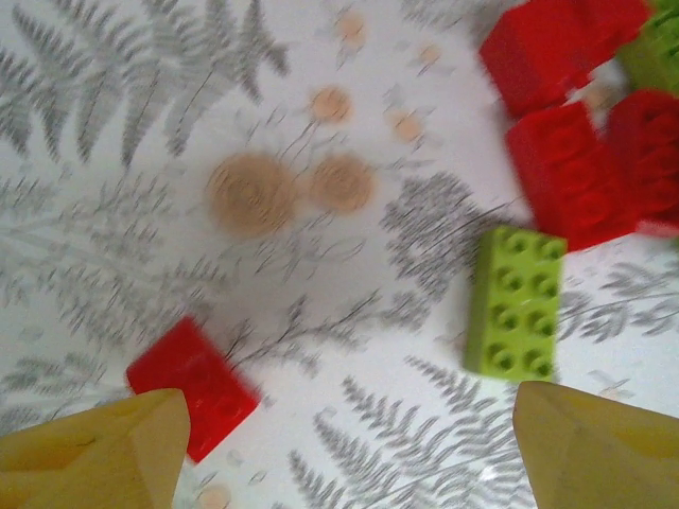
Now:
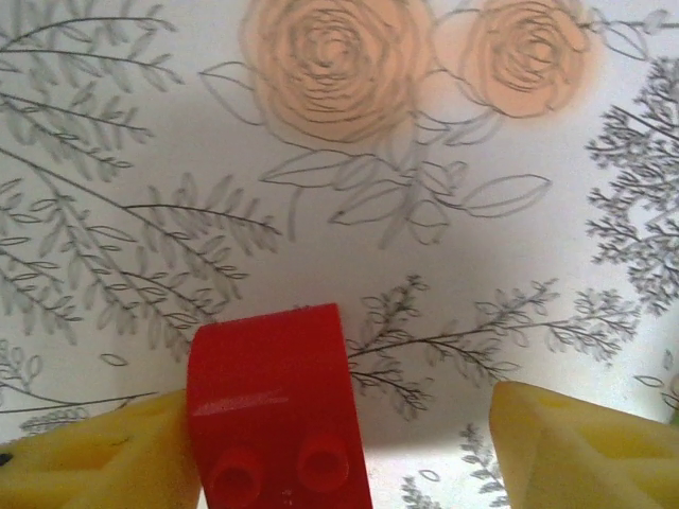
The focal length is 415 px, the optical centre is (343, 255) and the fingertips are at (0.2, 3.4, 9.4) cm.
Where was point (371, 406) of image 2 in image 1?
[288, 374]
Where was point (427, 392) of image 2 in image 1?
[319, 360]
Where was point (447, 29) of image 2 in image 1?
[301, 178]
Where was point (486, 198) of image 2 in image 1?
[334, 252]
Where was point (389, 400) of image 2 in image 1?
[298, 368]
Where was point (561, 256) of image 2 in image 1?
[379, 277]
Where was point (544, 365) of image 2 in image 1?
[383, 336]
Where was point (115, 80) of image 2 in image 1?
[147, 218]
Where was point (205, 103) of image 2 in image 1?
[190, 224]
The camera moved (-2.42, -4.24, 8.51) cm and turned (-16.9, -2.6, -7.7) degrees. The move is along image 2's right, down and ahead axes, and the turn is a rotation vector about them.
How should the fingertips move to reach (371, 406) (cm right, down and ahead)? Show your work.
Match in image 1: (288, 374)
Lens distortion: small
Corrected for the turn = (288, 374) rotated by (16.9, 2.6, 7.7) degrees = (302, 242)
Parallax in y = 242 - 406 = -164 px
Pixels from centre = 242 - 255 = -13 px
Depth = (focal length * move down - pixels from centre * move ahead) / parallax = (415 * (-4.24) - (-13) * 8.51) / (-164) = (-1759.6 - (-110.63)) / (-164) = -1648.97 / (-164) = 10.1 cm
Right of the camera = (x - centre x) * depth / focal length = (371 - 343) * 10.1 / 415 = 0.7 cm
Down from the camera = (y - centre y) * depth / focal length = (406 - 255) * 10.1 / 415 = 3.7 cm
From the fingertips = (right, down, depth) - fingertips = (0.7, 3.7, 10.1) - (0.2, 3.4, 9.4) = (0.5, 0.3, 0.7) cm
Would closing now pinch that exact spot? maybe
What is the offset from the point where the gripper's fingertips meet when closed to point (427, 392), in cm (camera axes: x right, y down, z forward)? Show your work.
Match in image 1: (319, 360)
Lens distortion: small
Corrected for the turn = (319, 360) rotated by (16.9, 2.6, 7.7) degrees = (333, 233)
Parallax in y = 233 - 392 = -159 px
Pixels from centre = 233 - 255 = -22 px
Depth = (focal length * move down - pixels from centre * move ahead) / parallax = (415 * (-4.24) - (-22) * 8.51) / (-159) = (-1759.6 - (-187.22)) / (-159) = -1572.38 / (-159) = 9.9 cm
Right of the camera = (x - centre x) * depth / focal length = (427 - 343) * 9.9 / 415 = 2.0 cm
Down from the camera = (y - centre y) * depth / focal length = (392 - 255) * 9.9 / 415 = 3.3 cm
From the fingertips = (right, down, depth) - fingertips = (2.0, 3.3, 9.9) - (0.2, 3.4, 9.4) = (1.8, -0.1, 0.5) cm
Would closing now pinch that exact spot? maybe
